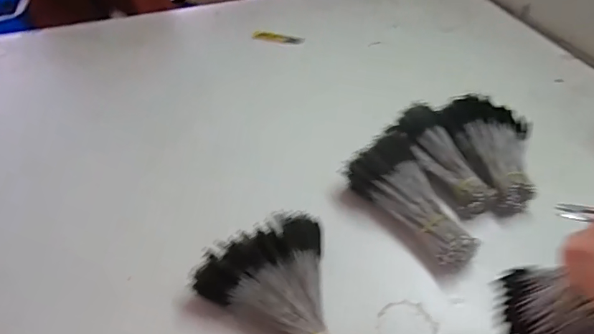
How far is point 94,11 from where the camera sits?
1553mm

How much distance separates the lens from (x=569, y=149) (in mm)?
760

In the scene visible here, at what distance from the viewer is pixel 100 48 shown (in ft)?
3.740

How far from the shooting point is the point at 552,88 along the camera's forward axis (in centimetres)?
89.3

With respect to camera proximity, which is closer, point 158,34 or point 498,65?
point 498,65

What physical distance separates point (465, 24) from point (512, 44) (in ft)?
0.423

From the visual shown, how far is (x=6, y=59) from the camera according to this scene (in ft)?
3.638

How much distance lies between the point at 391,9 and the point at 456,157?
0.608 meters

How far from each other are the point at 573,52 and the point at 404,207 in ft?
2.034

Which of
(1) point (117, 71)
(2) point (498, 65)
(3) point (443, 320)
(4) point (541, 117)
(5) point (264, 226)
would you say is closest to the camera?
(3) point (443, 320)

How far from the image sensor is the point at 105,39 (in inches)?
45.57

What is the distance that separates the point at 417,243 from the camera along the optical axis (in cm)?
60.0

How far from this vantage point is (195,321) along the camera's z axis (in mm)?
549

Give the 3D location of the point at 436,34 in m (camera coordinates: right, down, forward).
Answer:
(0.316, -0.302, 1.068)

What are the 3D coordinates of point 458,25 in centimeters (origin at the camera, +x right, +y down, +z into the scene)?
(37.6, -32.9, 109.4)

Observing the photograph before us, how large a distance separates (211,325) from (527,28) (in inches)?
36.37

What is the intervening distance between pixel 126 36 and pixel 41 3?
546 millimetres

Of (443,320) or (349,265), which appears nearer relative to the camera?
(443,320)

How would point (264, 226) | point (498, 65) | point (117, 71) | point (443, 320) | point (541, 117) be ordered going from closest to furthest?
1. point (443, 320)
2. point (264, 226)
3. point (541, 117)
4. point (498, 65)
5. point (117, 71)

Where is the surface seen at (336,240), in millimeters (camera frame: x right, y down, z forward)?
(52, 95, 610)

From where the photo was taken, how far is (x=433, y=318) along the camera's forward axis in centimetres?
53.9

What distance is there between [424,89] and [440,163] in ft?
1.097

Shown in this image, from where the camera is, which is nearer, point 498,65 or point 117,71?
point 498,65
